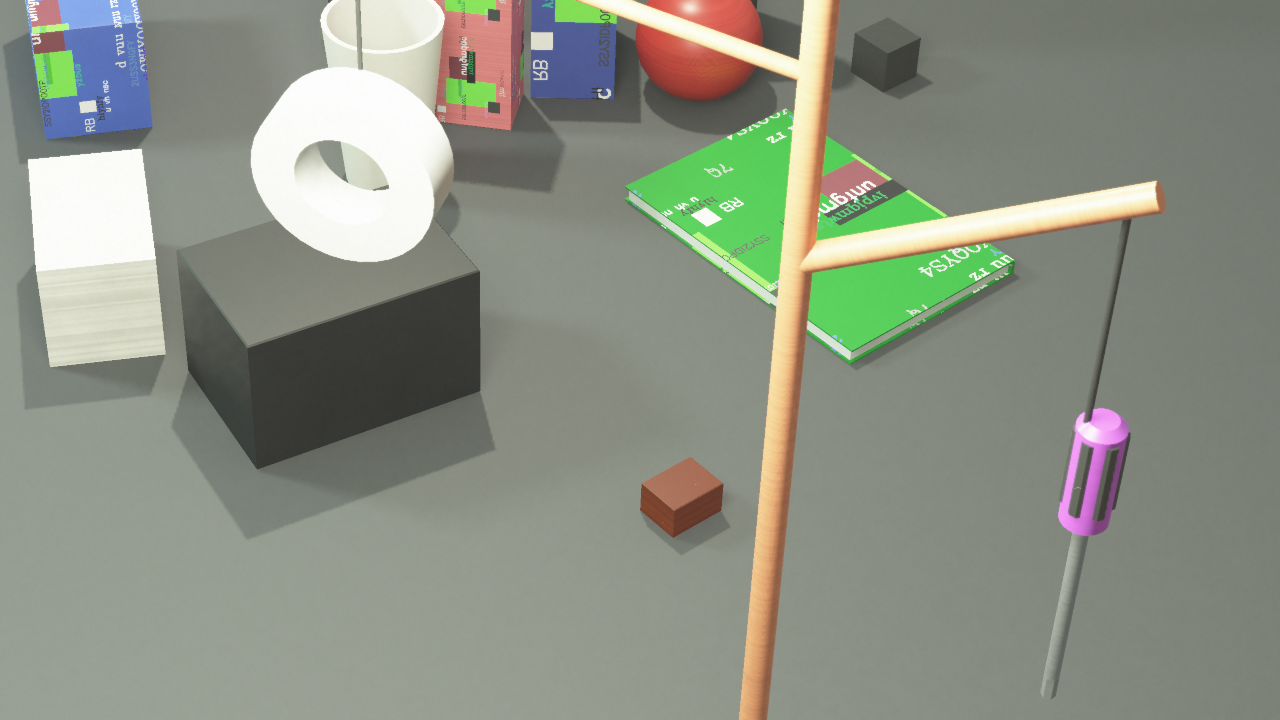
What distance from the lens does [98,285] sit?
4.262ft

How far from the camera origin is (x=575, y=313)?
1374 mm

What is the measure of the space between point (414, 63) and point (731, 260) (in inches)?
7.86

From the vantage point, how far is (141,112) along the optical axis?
147.9cm

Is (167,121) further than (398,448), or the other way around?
(167,121)

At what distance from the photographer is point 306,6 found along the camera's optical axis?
1.591 metres

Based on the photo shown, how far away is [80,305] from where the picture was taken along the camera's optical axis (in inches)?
51.37

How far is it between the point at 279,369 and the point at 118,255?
0.392 feet

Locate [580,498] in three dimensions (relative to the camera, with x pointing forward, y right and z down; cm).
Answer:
(126.6, -2.9, 6.8)

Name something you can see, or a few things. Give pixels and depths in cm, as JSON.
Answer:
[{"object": "box", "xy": [89, 66], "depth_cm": 145.1}]

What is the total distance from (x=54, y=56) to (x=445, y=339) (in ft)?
1.042

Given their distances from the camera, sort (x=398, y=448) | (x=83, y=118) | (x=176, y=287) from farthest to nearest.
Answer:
(x=83, y=118) → (x=176, y=287) → (x=398, y=448)

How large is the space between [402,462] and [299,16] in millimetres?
408

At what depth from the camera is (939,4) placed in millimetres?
1619

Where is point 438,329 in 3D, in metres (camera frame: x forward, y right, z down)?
(1.281, -0.099, -0.015)

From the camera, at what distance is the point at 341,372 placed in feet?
4.145

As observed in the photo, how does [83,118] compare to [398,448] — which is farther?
[83,118]

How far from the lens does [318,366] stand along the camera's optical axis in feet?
4.110
